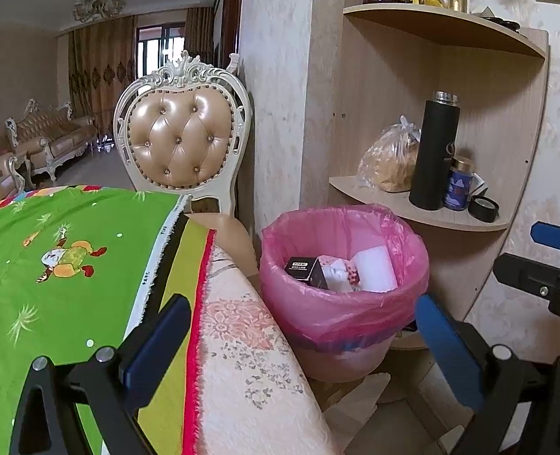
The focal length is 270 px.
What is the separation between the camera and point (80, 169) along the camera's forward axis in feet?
10.156

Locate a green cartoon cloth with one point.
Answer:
(52, 265)

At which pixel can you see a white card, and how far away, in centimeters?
(378, 272), 40.0 centimeters

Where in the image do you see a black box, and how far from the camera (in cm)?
(305,270), 32.3 cm

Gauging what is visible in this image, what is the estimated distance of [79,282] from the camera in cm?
29.8

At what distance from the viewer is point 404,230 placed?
0.397m

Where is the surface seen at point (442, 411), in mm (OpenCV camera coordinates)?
(504, 605, 610)

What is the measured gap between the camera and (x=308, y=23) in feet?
1.367

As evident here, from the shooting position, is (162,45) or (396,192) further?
(162,45)

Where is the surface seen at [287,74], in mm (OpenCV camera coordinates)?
(10, -358, 566)

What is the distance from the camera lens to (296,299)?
29.7 centimetres

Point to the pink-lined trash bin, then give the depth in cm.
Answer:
(345,309), 27.7 cm

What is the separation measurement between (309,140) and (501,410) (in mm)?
545

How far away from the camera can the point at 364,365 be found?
0.356m

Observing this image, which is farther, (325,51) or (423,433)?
(423,433)

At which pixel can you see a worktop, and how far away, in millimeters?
(252,376), 216 millimeters

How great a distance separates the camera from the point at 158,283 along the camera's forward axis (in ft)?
1.021

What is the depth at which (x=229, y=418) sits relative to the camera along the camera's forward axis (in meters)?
0.178

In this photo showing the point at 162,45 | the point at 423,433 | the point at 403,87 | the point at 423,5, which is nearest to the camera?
the point at 423,5

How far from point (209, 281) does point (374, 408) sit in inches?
23.33

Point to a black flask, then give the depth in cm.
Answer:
[436,154], 39.3 cm

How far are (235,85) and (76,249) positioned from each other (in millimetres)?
798

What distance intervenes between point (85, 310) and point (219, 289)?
17.7 centimetres
